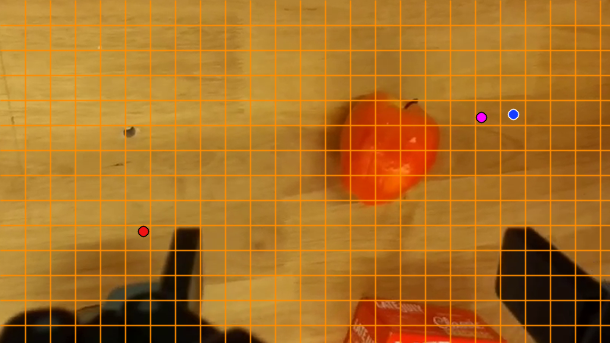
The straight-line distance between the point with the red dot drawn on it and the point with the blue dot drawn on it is 0.346m.
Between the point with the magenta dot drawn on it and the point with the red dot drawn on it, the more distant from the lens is the point with the magenta dot drawn on it.
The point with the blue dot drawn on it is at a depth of 0.528m.
